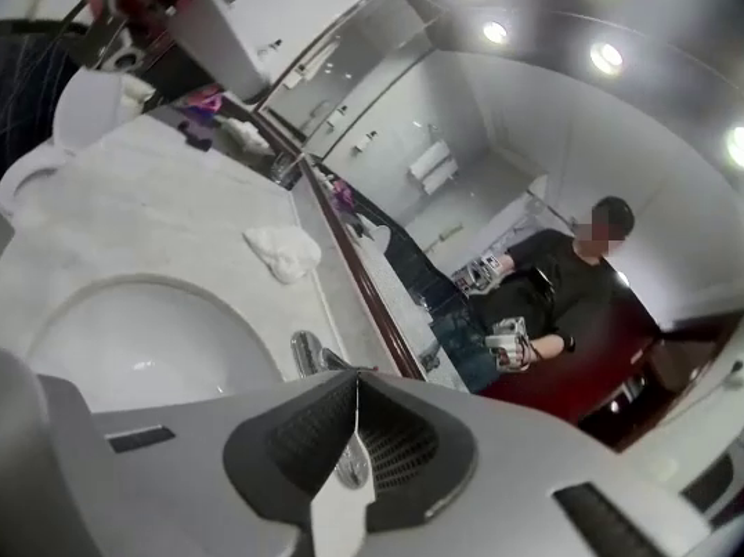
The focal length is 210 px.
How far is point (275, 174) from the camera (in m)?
0.784
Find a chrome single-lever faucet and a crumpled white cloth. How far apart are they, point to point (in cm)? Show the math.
Chrome single-lever faucet: pixel (307, 353), depth ≈ 33.9 cm
Crumpled white cloth: pixel (281, 252), depth ≈ 43.6 cm
Gap across the image ≈ 19.6 cm
Depth gap = 43.6 - 33.9 = 9.7 cm
Distance = sqrt(gap across the image^2 + depth gap^2) = sqrt(19.6^2 + 9.7^2) = 21.9 cm
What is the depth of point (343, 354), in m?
0.403
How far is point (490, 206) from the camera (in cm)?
156.4
